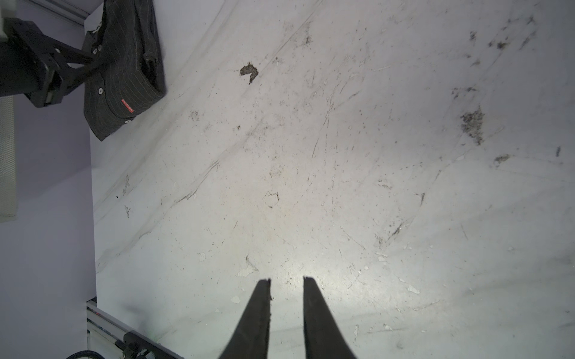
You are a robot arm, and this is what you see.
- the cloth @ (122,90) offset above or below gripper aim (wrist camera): Up 5.0 centimeters.
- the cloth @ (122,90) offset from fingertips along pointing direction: 32.8 centimeters.
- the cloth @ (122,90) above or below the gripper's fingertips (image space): Above.
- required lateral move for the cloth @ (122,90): Left.
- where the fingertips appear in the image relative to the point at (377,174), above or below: Below.
